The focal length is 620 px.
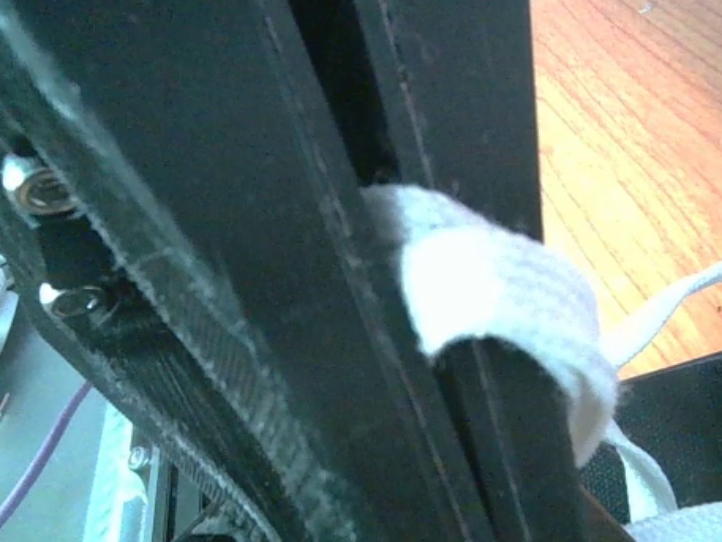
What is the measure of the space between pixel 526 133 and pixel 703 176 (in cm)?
15.4

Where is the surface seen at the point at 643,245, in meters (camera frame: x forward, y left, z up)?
(0.181, -0.085, 0.008)

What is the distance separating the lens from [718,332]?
15.5 cm

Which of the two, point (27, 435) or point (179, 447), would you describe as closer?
point (179, 447)

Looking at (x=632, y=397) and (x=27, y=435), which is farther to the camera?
(x=27, y=435)

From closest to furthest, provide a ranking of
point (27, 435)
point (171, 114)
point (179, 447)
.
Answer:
1. point (171, 114)
2. point (179, 447)
3. point (27, 435)

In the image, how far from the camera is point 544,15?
264mm

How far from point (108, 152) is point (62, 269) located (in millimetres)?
34

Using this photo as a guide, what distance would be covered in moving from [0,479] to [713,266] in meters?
0.556

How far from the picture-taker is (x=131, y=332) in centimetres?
7.2

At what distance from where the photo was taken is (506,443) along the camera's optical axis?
4.6cm

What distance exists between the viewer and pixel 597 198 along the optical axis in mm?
201

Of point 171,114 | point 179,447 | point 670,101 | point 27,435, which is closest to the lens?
point 171,114

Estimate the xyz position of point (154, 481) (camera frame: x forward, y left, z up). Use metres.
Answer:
(0.330, 0.108, -0.109)

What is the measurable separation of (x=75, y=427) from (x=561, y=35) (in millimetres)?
402

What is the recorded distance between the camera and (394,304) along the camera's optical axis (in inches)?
1.74

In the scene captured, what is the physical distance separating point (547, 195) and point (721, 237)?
0.214ft

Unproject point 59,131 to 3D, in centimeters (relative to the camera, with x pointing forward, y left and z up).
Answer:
(3.8, 1.8, 0.8)

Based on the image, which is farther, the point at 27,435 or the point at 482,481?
the point at 27,435

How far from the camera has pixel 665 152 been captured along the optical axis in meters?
0.189

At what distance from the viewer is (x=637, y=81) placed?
21.0 centimetres

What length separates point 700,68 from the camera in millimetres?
193

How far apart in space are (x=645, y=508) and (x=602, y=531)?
0.269 feet
